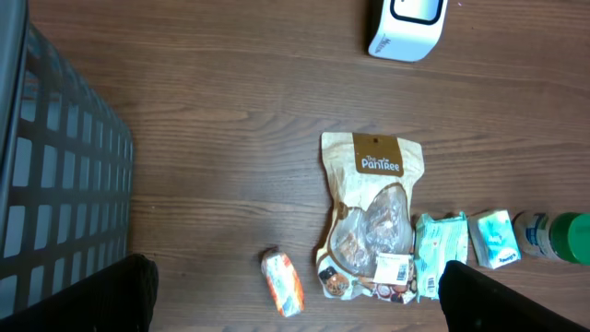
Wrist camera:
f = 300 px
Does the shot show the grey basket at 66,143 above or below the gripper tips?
above
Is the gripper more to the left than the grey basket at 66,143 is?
no
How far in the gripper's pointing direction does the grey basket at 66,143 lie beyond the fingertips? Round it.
11 cm
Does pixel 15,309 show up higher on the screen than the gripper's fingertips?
no
